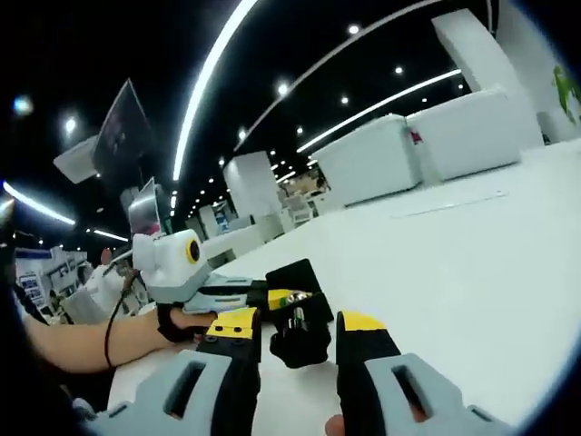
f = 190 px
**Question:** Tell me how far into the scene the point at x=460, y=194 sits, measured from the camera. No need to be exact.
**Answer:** 325 millimeters

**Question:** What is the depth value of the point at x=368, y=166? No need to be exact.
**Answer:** 694 millimeters

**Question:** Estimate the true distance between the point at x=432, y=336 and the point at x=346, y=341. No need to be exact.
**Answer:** 79 millimeters

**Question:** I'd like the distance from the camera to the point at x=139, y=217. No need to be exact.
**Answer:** 647 millimeters

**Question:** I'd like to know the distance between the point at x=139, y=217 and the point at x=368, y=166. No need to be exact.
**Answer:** 1013 millimeters

